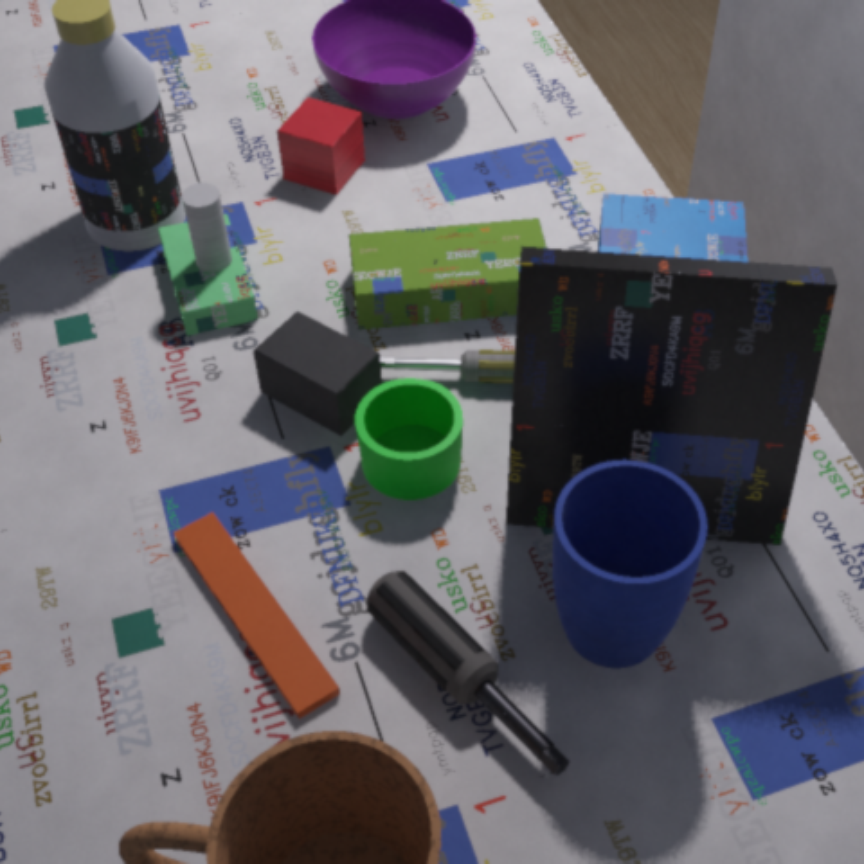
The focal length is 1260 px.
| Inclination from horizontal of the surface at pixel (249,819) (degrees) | 85° |
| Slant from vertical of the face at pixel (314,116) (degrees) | 90° |
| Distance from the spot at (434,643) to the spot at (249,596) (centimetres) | 9.7 centimeters |
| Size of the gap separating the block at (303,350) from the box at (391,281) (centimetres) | 3.1 centimeters |
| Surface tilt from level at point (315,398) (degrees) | 90° |
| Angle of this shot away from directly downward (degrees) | 40° |
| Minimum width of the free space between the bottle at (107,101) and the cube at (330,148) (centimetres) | 6.4 centimeters |
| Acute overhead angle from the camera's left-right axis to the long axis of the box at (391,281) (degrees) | 7° |
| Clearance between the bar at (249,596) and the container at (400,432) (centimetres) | 7.4 centimeters |
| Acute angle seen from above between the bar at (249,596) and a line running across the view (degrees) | 56° |
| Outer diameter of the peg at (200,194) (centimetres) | 2.0 centimeters |
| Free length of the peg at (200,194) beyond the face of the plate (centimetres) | 4.8 centimeters |
